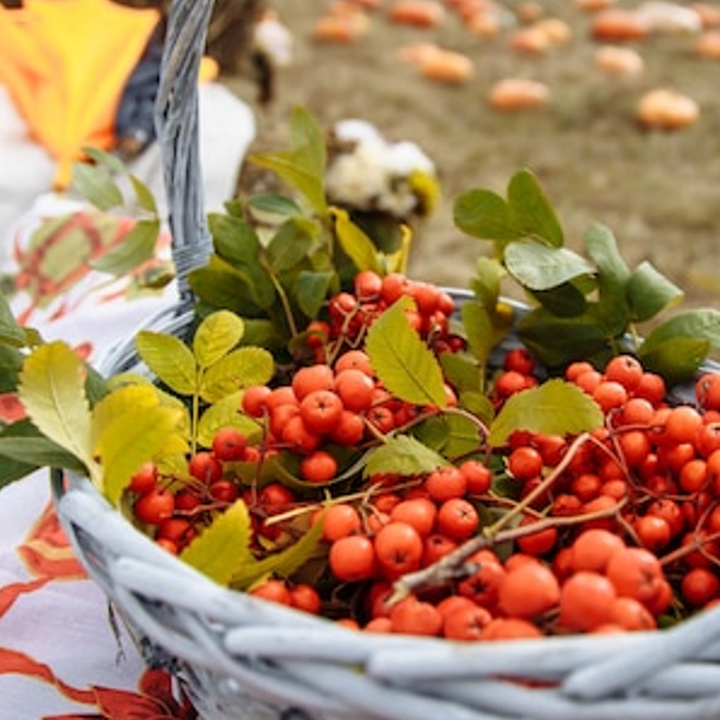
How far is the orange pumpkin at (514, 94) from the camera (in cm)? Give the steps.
Endpoints: (488, 94), (549, 94)
Physical size ≈ 24.5 cm
Apparent size = 549 - 488 = 61 px
Focal length ≈ 970 px
Distance = focal length × physical size / apparent size = 970 × 24.5 / 61 = 389.6 cm
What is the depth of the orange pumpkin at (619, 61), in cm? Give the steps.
Endpoints: (594, 59), (644, 63)
Physical size ≈ 22.2 cm
Apparent size = √((644 - 594)² + (63 - 59)²) = 50 px
Distance = focal length × physical size / apparent size = 970 × 22.2 / 50 = 430.7 cm
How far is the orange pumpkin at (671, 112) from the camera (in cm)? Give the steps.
Endpoints: (634, 109), (700, 109)
Physical size ≈ 24.6 cm
Apparent size = 700 - 634 = 66 px
Distance = focal length × physical size / apparent size = 970 × 24.6 / 66 = 361.5 cm
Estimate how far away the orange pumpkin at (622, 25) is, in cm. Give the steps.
Endpoints: (590, 28), (647, 28)
Physical size ≈ 29.5 cm
Apparent size = 647 - 590 = 57 px
Distance = focal length × physical size / apparent size = 970 × 29.5 / 57 = 502.0 cm
